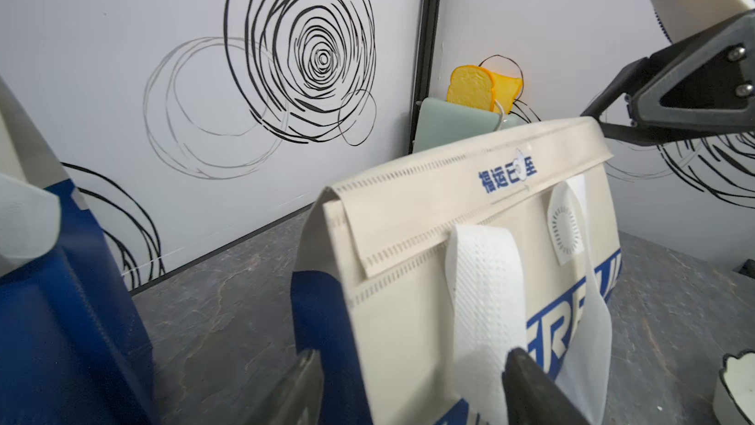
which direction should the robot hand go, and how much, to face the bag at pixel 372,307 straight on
Left 12 mm; up 14 mm
